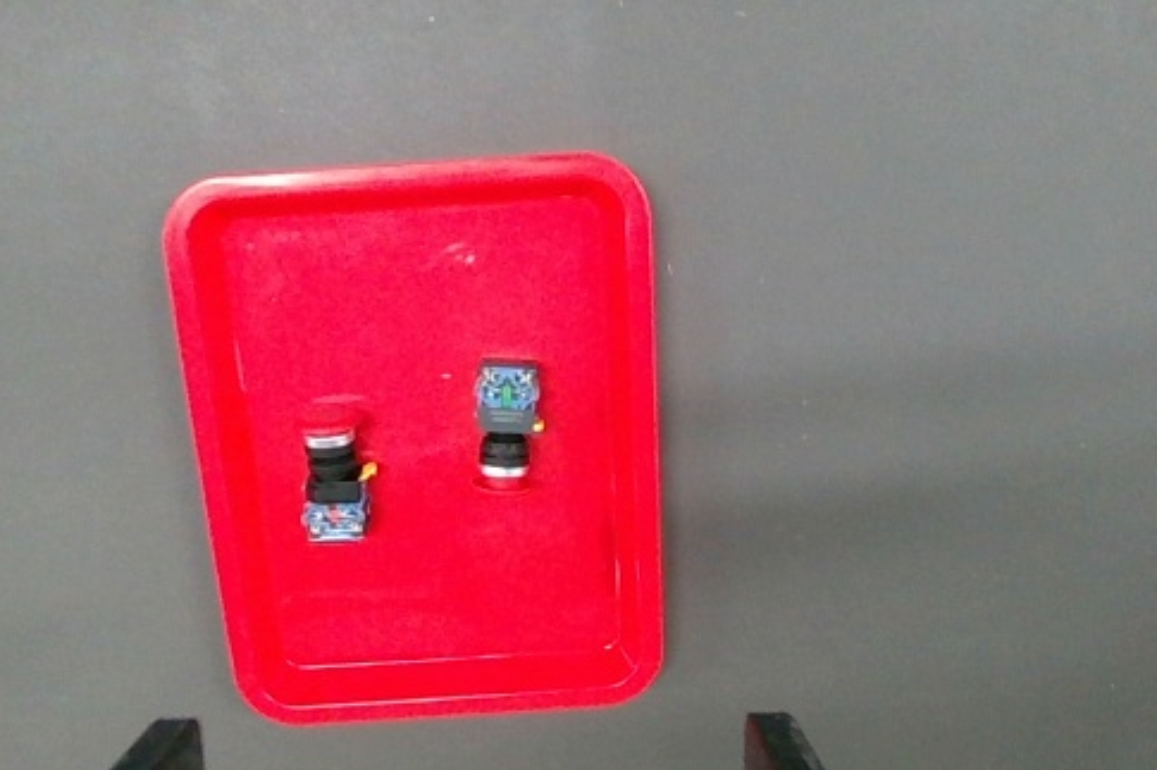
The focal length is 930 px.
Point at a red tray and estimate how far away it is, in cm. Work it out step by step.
Location: (363, 287)
Edges: (403, 164), (440, 714)
Apparent size = √((440 - 403)² + (714 - 164)²) = 551 px
Actual size ≈ 33.3 cm
Depth = focal length · actual size / apparent size = 930 · 33.3 / 551 = 56.2 cm
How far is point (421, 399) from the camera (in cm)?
55.3
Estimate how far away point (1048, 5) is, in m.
0.502
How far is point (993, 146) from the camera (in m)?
0.521
